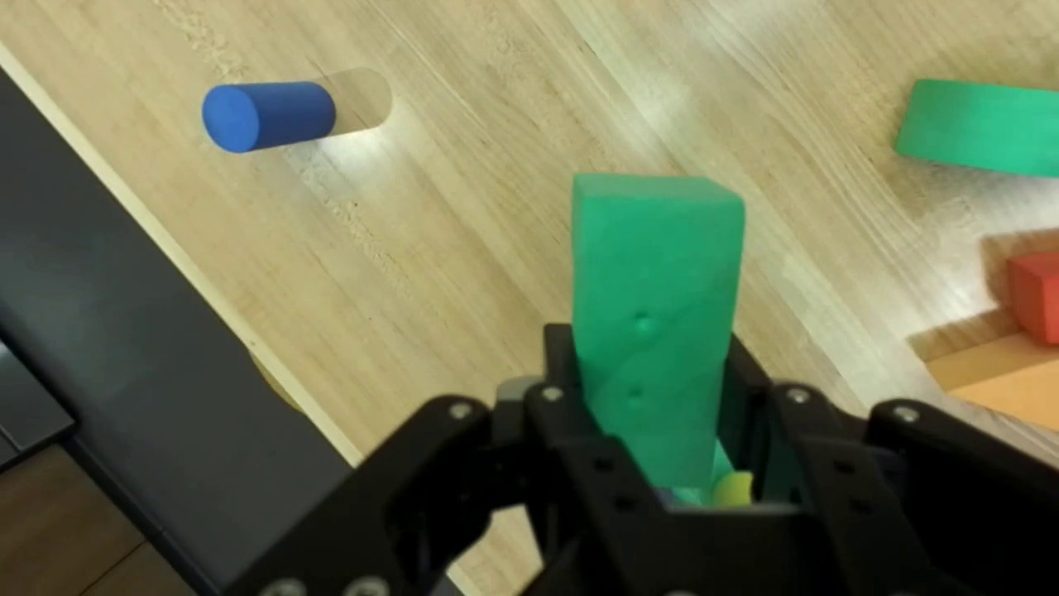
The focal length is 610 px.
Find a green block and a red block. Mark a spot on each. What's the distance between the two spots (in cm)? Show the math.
Green block: at (656, 224), depth ≈ 13.6 cm
Red block: at (1035, 267), depth ≈ 30.6 cm
Difference in the image plane ≈ 22.6 cm
Depth difference = 30.6 − 13.6 = 17.0 cm
Total distance = √(difference in the image plane² + depth difference²) = √(22.6² + 17.0²) = 28.3 cm
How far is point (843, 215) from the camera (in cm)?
34.4
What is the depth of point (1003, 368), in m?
0.32
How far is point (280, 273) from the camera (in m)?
0.47
